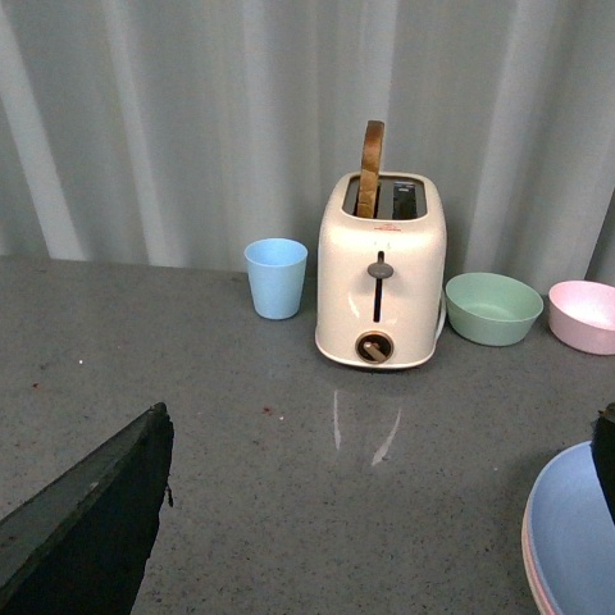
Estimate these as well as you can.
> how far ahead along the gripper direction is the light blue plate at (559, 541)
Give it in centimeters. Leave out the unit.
16.8
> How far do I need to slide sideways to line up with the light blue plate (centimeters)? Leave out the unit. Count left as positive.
-16.0
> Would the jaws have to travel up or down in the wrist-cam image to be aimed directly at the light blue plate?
down
